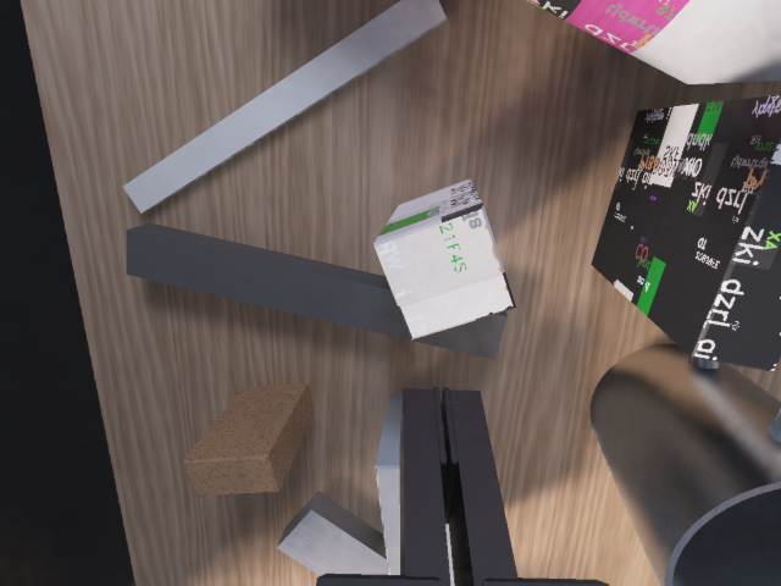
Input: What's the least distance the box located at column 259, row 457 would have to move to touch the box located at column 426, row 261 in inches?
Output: about 3 inches
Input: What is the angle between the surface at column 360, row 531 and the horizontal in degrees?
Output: about 90 degrees
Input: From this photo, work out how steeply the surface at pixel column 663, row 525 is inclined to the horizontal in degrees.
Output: about 89 degrees
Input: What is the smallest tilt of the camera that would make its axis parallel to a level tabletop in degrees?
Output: about 70 degrees
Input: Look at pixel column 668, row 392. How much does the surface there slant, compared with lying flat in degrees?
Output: about 88 degrees
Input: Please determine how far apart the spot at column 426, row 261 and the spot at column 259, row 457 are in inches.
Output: about 4 inches
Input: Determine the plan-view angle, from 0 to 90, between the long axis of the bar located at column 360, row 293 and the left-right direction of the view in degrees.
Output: about 11 degrees
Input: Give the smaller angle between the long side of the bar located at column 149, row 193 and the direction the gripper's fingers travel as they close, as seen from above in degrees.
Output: about 30 degrees
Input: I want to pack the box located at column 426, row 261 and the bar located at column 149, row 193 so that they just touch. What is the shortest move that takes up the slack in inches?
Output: about 2 inches
